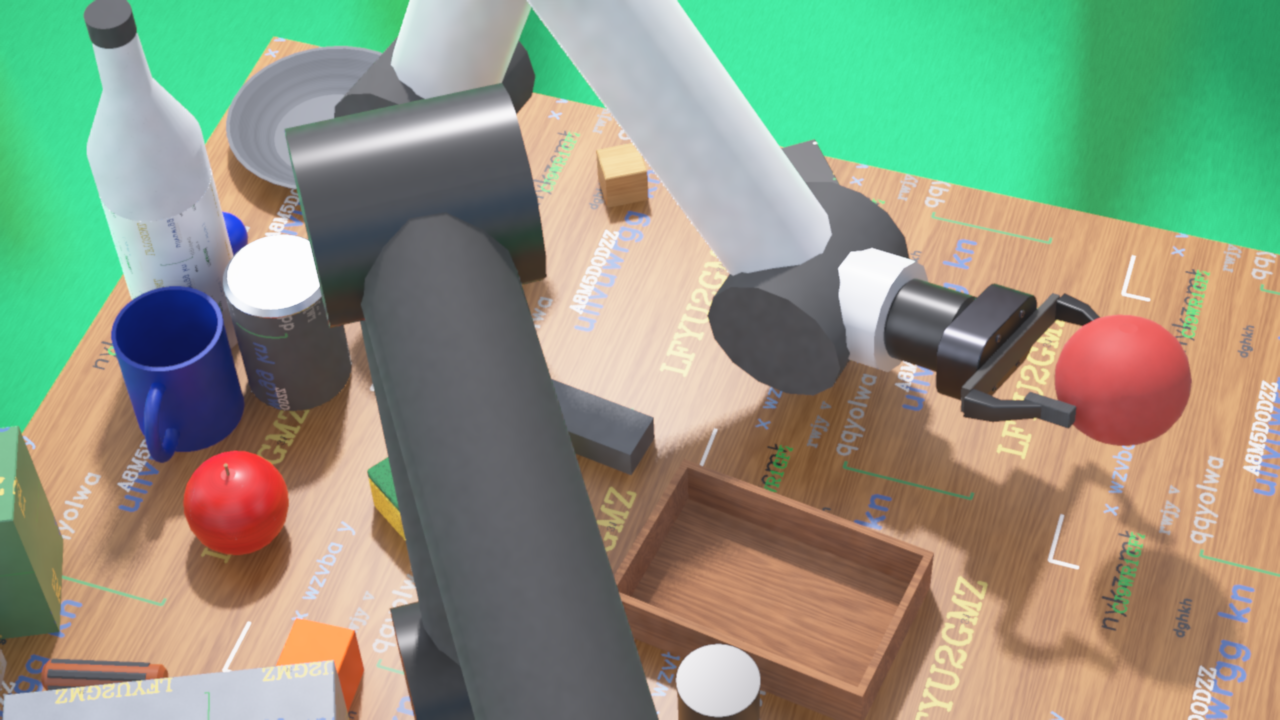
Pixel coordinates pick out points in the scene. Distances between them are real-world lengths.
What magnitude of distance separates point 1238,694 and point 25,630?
77.9 centimetres

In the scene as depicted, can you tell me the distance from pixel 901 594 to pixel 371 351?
0.515 metres

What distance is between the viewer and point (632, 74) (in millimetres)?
1437

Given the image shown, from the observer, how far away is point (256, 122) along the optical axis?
1.793 metres

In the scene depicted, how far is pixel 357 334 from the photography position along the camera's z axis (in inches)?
65.70

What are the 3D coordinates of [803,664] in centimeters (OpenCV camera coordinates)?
(10.4, 19.4, 147.7)

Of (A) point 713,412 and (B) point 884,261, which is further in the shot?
(A) point 713,412

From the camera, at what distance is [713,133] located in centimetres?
146.3

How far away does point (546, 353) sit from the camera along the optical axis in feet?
5.418

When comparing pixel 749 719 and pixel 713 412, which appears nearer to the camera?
pixel 749 719

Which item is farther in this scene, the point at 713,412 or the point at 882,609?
the point at 713,412

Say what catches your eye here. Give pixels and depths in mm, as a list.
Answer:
- block [605, 428]: 1578 mm
- cube [622, 175]: 1716 mm

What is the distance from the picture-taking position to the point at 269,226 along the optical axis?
1739mm

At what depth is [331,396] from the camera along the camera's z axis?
1623mm

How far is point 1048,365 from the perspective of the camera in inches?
64.13

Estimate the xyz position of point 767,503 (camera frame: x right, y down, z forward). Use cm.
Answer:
(8.4, 9.4, 152.2)

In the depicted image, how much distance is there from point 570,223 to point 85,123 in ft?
3.702

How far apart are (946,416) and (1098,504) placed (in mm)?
122
